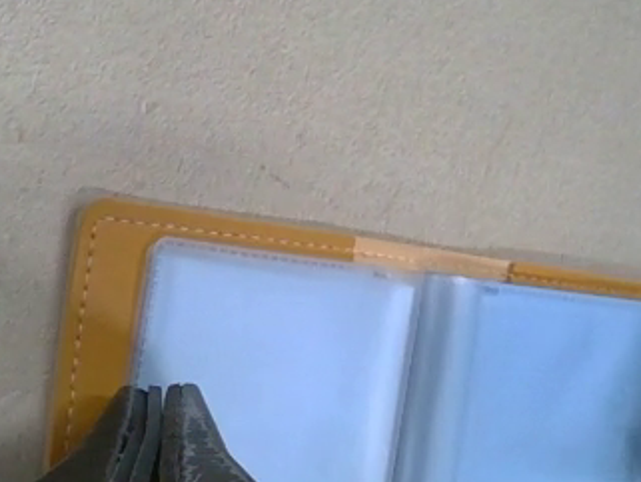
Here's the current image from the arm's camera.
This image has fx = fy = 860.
Input: Is it the case that the surface at (382, 359) lies farther from the camera than the surface at (562, 115)? True or false?
Output: false
Input: Tell me how far into the scene the surface at (556, 123) sits, measured from the camera. (Unit: millimeters) Tell me briefly.
Output: 213 mm from the camera.
Input: Do you think the surface at (266, 461) or the surface at (600, 185) is closer to the camera? Tell me briefly.
Output: The surface at (266, 461), by the look of it.
Input: So how far away from us is the surface at (522, 151) in this picture in millimeters? Tell me briefly.
Output: The surface at (522, 151) sits about 207 mm away.
Input: In this picture, how far from the camera is the surface at (164, 341) in millimeters? Tell me briefly.
Output: I'd say 153 mm.
